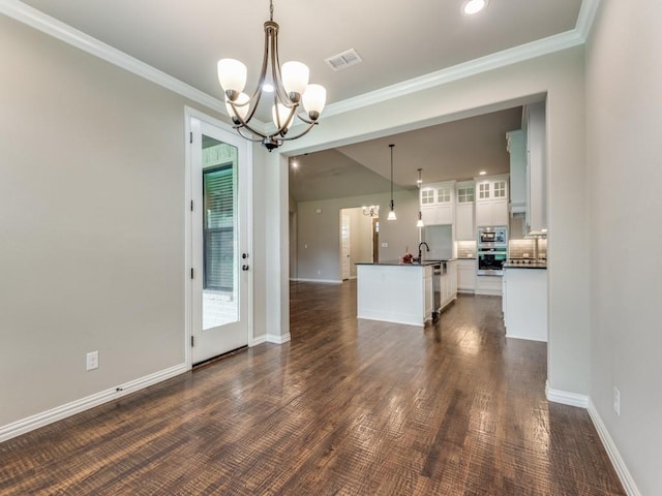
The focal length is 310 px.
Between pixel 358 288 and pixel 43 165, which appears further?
pixel 358 288

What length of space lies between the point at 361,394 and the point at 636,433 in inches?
63.5

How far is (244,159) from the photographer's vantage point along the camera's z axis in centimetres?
369

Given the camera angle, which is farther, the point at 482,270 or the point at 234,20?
the point at 482,270

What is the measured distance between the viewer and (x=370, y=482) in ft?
5.04

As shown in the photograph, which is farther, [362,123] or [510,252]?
[510,252]

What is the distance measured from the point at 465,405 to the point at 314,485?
1.32 metres

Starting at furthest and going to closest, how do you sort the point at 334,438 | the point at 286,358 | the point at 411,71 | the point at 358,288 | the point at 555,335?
the point at 358,288, the point at 286,358, the point at 411,71, the point at 555,335, the point at 334,438

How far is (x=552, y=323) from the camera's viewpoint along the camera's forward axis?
233 centimetres

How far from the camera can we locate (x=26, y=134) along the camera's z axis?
202 centimetres

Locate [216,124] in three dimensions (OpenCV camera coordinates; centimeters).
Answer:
(-123, -133, 331)

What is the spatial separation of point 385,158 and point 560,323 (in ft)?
14.6

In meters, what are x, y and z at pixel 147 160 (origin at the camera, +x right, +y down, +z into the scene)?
(-1.59, -0.76, 2.68)

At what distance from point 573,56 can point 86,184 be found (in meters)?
3.75

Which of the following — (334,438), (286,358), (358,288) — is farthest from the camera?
(358,288)

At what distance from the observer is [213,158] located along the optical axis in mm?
3340

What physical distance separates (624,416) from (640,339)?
492 millimetres

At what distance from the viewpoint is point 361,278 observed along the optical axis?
5.19 m

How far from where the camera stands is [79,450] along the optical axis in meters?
1.82

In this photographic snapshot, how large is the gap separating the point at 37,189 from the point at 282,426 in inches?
89.6

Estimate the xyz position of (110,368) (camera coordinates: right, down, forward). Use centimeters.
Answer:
(-174, 95, 242)

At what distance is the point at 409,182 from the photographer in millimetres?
8234

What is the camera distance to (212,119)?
3.26 meters
